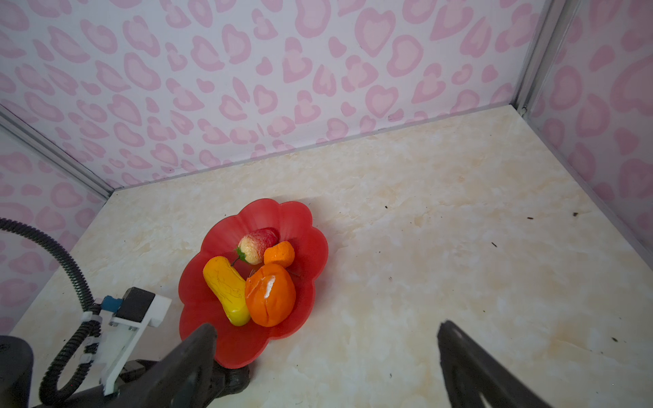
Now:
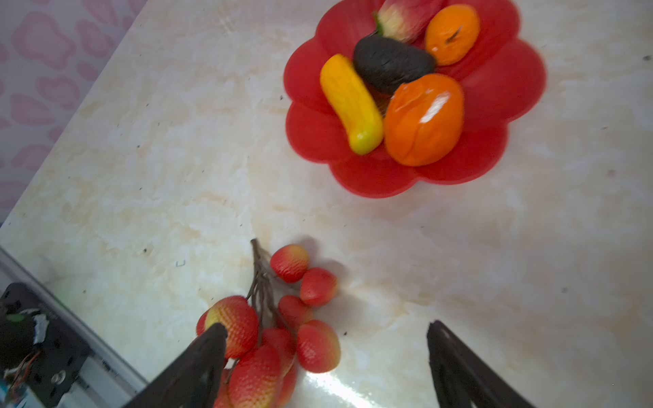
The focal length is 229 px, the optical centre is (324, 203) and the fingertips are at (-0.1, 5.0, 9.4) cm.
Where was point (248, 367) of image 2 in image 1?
out of view
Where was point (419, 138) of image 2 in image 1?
[268, 307]
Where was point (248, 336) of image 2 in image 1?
out of view
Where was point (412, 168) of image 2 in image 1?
[274, 328]
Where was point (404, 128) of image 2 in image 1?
[257, 304]
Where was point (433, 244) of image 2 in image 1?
[306, 377]
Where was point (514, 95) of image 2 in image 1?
[315, 260]
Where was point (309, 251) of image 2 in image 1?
out of view
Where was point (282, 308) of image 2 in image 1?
out of view
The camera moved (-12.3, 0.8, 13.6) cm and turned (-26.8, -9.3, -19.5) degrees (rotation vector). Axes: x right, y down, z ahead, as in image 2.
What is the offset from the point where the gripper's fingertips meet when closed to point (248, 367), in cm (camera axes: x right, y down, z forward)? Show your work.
Match in image 1: out of view, so can't triangulate
Depth by eye: about 15.5 cm
Right of the camera: about -5.1 cm
Down from the camera: about 10.4 cm
From the fingertips = (right, down, depth) - fingertips = (-5.1, 10.4, 15.5) - (-0.1, 5.0, 9.4) = (-5.0, 5.4, 6.1) cm
Between the fingers? no
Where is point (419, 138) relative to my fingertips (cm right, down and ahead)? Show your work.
Match in image 1: (268, 307)
Lens distortion: small
With the camera's turn undone = (268, 307) rotated by (26.8, 9.3, 19.5) degrees = (298, 178)
Parallax in x = 298 - 419 = -121 px
Pixels from centre = 298 - 324 = -26 px
Depth = (focal length * move right - pixels from centre * move ahead) / parallax = (229 * (-12.3) - (-26) * 13.6) / (-121) = (-2816.7 - (-353.6)) / (-121) = -2463.1 / (-121) = 20.4 cm
Right of the camera: about 8.5 cm
Down from the camera: about -5.5 cm
From the fingertips = (right, down, depth) - fingertips = (8.5, -5.5, 20.4) - (-0.1, 5.0, 9.4) = (8.6, -10.5, 11.0) cm
Between the fingers? no
